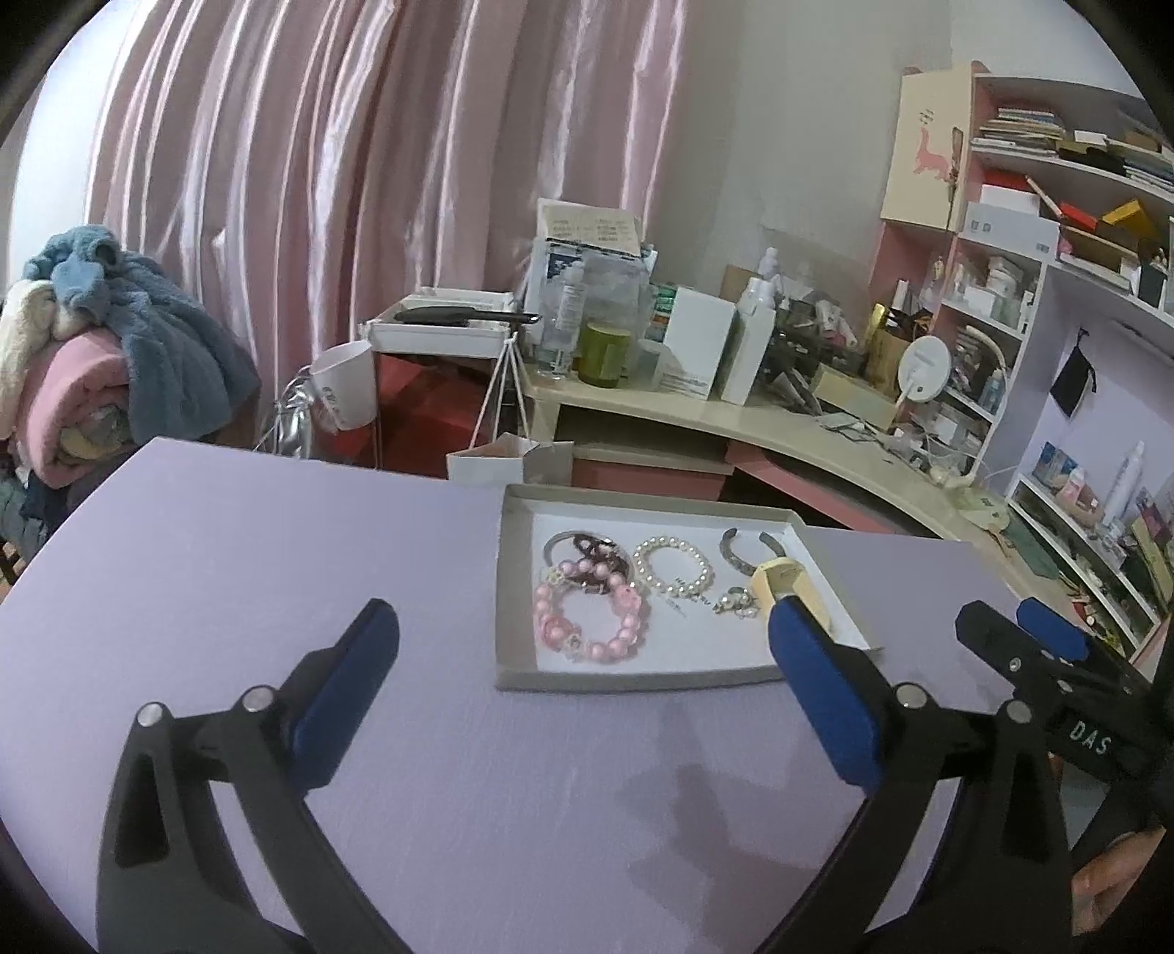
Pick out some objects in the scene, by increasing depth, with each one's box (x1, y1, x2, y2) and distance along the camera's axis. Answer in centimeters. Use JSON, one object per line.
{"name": "pink bead bracelet", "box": [533, 561, 644, 663], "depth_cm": 27.9}
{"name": "white shallow box", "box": [495, 486, 880, 691], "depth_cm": 30.1}
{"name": "pearl bracelet", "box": [633, 536, 713, 597], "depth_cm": 35.2}
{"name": "white paper cup", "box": [310, 341, 378, 430], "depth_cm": 53.3}
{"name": "white shallow box", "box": [362, 319, 511, 360], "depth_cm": 59.9}
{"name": "white paper bag", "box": [447, 333, 573, 486], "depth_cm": 63.0}
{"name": "clear plastic bottle", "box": [536, 262, 586, 378], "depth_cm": 70.1}
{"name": "green glass jar", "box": [577, 321, 632, 388], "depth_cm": 70.7}

